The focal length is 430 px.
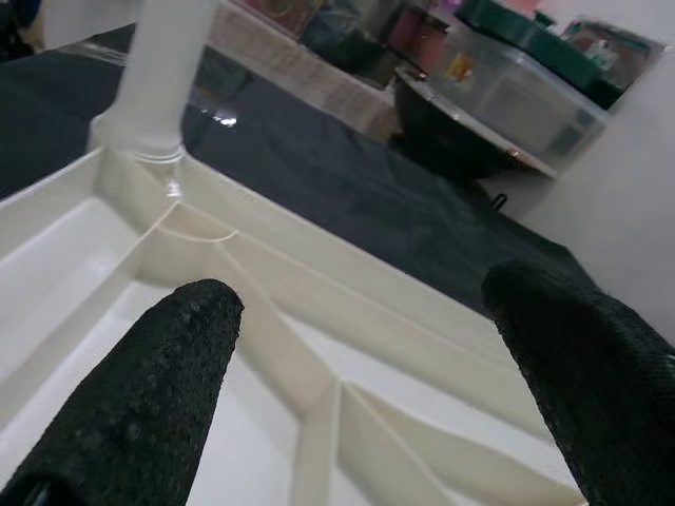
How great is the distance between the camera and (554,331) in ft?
0.265

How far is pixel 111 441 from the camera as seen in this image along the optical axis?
0.179 feet

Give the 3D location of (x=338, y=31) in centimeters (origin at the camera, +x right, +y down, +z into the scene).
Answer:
(-0.8, -49.1, 96.4)

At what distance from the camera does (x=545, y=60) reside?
81.9cm

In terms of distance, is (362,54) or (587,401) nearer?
(587,401)

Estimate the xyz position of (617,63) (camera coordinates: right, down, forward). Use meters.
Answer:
(0.577, -0.386, 0.890)

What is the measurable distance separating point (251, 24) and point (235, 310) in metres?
0.934

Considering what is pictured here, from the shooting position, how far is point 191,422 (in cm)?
7.2

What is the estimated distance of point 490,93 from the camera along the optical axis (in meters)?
0.852

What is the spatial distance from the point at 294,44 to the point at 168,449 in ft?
3.206

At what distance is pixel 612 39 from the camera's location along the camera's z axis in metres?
0.911

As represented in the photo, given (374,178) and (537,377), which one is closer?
(537,377)

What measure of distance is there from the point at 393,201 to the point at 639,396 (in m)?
0.500

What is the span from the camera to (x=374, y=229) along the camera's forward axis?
0.463 m

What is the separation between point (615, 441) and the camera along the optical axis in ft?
0.208

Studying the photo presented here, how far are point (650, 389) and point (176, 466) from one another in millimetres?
72

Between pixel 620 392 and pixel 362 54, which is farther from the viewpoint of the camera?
pixel 362 54

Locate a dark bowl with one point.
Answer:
(475, 125)
